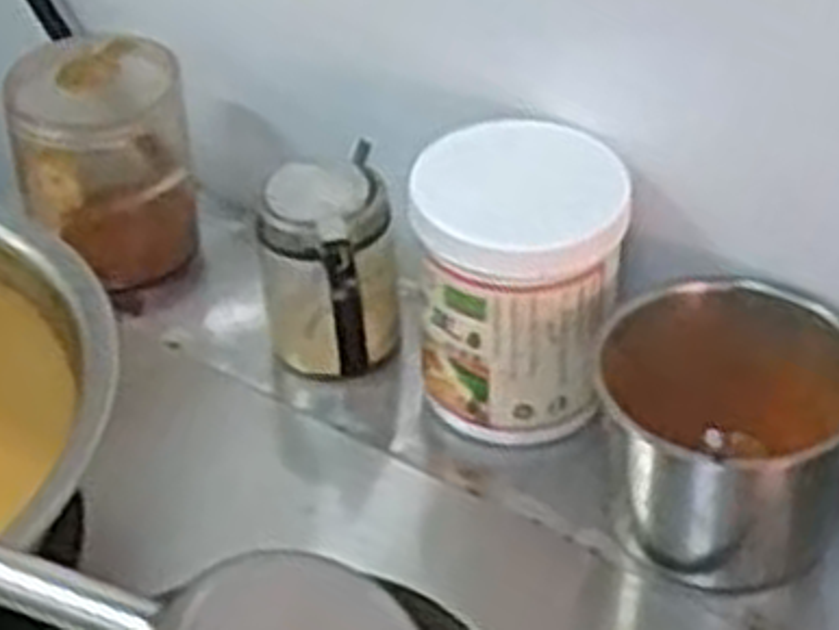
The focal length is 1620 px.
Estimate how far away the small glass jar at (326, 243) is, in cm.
93.4
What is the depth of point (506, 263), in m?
0.84
